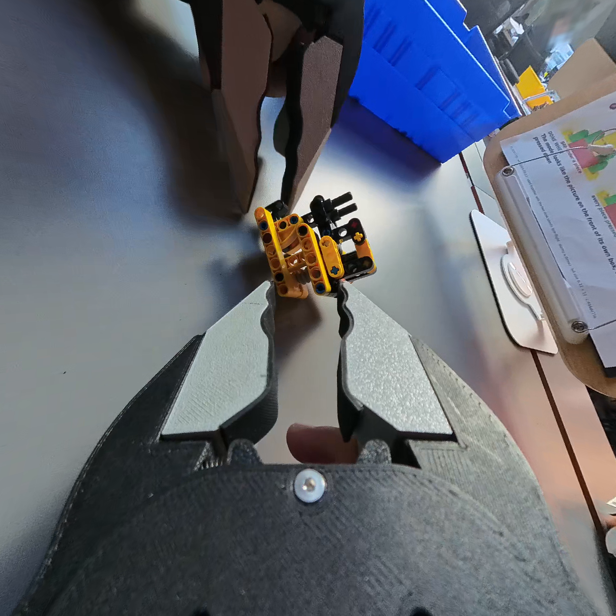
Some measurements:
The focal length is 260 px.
Check whether the spot at 130,551 lies at a greater depth than the spot at 70,415. Return JSON. Answer: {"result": false}
Tell me: the spot at 507,9 or the spot at 502,42, which is nearer the camera? Return JSON. Answer: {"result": "spot at 507,9"}
What's the range from the camera to the spot at 489,316 in centimeters? Return JSON. Answer: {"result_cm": 33.0}
